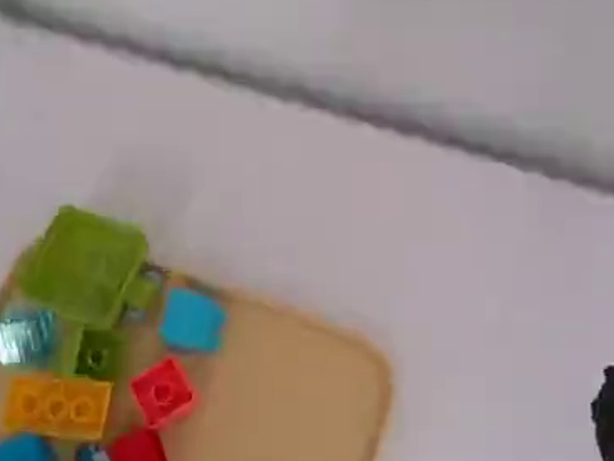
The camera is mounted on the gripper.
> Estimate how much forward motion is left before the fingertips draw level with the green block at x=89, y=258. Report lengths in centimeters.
Approximately 28 centimeters
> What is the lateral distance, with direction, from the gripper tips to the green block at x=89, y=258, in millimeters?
Left 128 millimeters
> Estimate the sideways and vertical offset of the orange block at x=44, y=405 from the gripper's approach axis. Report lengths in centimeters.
Left 15 centimeters, down 23 centimeters
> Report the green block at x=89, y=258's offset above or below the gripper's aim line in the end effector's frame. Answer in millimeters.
Down 164 millimeters
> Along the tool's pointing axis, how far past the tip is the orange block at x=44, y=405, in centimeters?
Approximately 22 centimeters
